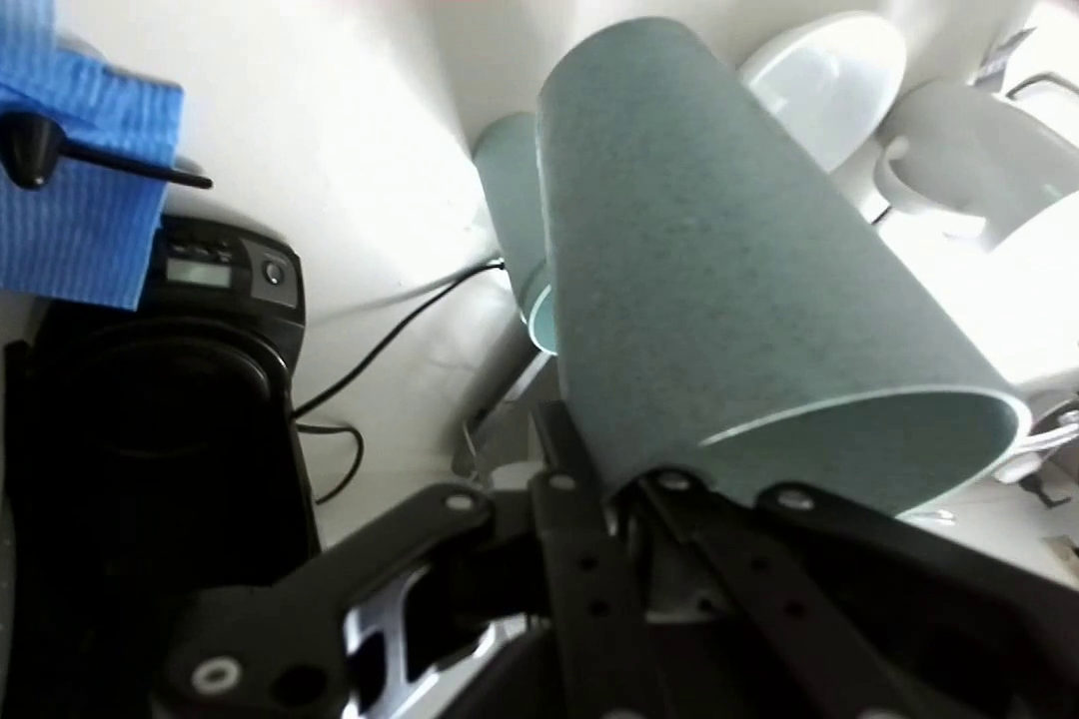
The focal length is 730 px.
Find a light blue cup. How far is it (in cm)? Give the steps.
Pixel: (729, 250)
Opposite edges: (580, 434), (847, 202)
Apparent size = √((847 - 580)² + (434 - 202)²) = 354 px
True size ≈ 7.0 cm
Distance = focal length · true size / apparent size = 730 · 7.0 / 354 = 14.4 cm
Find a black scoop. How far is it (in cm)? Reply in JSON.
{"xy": [27, 151], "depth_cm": 35.1}
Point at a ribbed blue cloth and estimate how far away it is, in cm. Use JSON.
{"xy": [50, 236], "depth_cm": 39.6}
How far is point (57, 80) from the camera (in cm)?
34.5
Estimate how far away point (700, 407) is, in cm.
12.1
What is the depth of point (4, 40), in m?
0.327
